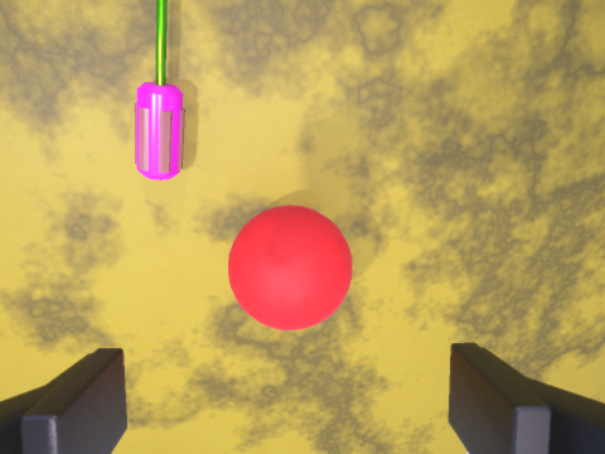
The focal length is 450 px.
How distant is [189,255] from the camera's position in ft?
0.862

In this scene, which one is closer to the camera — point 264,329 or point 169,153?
point 169,153

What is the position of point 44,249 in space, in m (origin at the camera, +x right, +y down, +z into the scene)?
(-0.143, 0.012, 0.246)

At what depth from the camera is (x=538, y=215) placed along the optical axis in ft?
0.959

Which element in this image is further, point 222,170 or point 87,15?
point 222,170

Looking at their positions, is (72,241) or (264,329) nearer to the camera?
(72,241)

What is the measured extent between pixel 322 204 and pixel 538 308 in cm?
18.7

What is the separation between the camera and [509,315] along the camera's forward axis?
326 millimetres

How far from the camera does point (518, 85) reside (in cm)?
25.2

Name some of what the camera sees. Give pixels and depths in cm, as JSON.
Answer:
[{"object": "screwdriver", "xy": [159, 115], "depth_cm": 20.6}, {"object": "ball", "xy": [290, 267], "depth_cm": 20.6}]

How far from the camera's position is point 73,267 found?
25.4 cm

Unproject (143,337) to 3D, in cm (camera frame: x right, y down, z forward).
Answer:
(-10.1, 7.0, 28.1)

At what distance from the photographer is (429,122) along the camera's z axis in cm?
25.3

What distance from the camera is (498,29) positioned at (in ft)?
0.779

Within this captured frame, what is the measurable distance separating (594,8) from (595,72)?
3.5 centimetres

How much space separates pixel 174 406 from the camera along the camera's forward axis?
1.016 ft

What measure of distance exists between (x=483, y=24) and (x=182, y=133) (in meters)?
0.166

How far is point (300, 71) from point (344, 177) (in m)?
0.064
